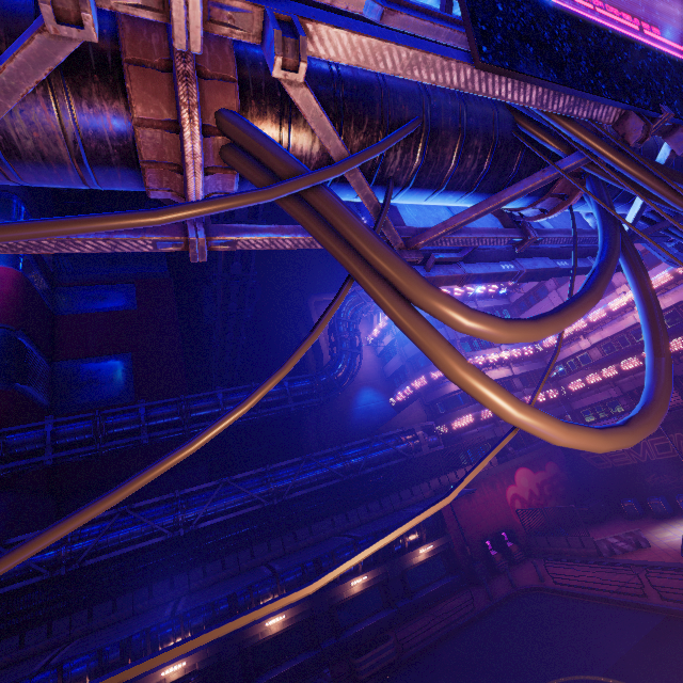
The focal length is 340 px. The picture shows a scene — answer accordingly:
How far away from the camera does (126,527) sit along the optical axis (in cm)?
1747

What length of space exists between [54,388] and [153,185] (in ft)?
122

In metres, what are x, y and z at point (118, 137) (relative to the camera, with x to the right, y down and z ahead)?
(-1.66, -1.53, 2.55)

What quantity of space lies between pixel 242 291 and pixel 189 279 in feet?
132

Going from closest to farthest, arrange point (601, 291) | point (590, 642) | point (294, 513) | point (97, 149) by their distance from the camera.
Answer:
point (97, 149) < point (601, 291) < point (590, 642) < point (294, 513)

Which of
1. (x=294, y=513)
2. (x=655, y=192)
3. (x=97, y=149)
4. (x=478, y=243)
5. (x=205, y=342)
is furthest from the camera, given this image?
(x=205, y=342)

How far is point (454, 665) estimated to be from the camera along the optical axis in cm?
1499

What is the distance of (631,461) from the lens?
25422 mm

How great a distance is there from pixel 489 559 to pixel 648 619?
10.6 m

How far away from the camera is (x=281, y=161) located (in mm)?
2617

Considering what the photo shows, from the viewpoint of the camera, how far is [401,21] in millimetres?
3189

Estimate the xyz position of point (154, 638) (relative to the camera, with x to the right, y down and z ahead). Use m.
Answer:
(-9.28, 14.73, 16.92)

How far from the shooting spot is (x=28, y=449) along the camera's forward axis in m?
20.6

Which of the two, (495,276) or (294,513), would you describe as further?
(294,513)

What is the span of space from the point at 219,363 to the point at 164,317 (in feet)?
25.3

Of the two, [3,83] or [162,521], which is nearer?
[3,83]

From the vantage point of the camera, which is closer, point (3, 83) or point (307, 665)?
point (3, 83)

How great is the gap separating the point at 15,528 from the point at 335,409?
24.3m

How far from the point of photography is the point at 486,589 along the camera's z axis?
1958cm

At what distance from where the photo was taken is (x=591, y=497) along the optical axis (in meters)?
27.3

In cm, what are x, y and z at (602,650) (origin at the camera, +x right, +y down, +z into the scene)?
(984, 1165, 1288)

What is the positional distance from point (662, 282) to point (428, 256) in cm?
3043

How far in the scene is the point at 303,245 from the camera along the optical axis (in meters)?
4.04
